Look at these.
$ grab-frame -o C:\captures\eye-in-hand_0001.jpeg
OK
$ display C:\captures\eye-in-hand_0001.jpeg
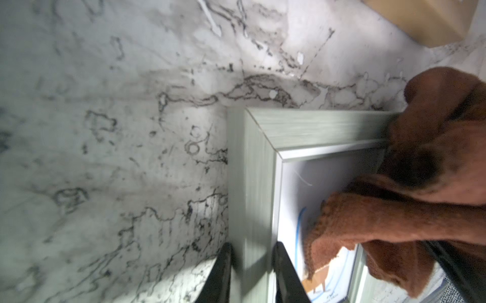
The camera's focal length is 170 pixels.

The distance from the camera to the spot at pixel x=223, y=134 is 8 cm.
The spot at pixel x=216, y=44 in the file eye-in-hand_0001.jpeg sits 7 cm from the camera.
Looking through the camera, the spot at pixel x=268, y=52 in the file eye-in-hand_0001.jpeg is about 8 cm away.
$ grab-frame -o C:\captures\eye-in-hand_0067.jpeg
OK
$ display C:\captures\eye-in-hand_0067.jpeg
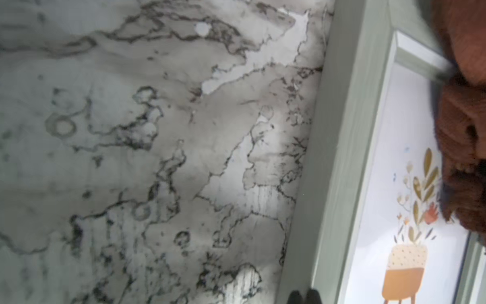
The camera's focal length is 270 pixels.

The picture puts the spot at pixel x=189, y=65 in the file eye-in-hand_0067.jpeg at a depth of 9 cm.
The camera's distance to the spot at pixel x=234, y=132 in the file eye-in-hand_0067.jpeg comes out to 9 cm.
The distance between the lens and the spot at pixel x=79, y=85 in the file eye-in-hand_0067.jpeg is 8 cm.
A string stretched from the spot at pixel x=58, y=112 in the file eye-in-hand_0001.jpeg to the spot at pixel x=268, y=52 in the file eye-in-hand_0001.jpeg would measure 8 cm.
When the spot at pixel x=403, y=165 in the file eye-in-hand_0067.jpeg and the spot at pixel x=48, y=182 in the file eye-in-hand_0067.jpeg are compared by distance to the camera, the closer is the spot at pixel x=48, y=182 in the file eye-in-hand_0067.jpeg.
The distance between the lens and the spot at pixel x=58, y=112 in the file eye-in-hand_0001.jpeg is 5 cm.
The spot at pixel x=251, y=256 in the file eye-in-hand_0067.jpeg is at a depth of 10 cm.
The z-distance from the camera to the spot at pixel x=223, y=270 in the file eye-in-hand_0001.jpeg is 7 cm.
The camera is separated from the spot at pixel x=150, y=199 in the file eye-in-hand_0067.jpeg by 9 cm.
